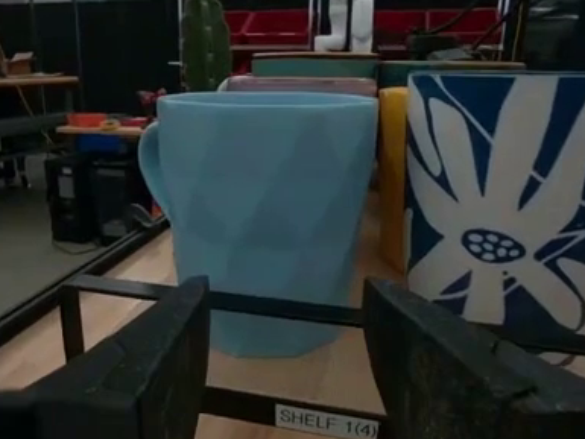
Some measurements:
[request] How far from the camera would you say the point at (322, 351) is (cm)? No need to be exact.
[reply] 19 centimetres
[request] How far from the camera would you say the flower-patterned white mug @ (535, 198) is (cm)? No need to be exact.
[reply] 15 centimetres
[request] How far from the camera would you say the blue mug @ (269, 213) is (cm)? No need to be exact.
[reply] 16 centimetres
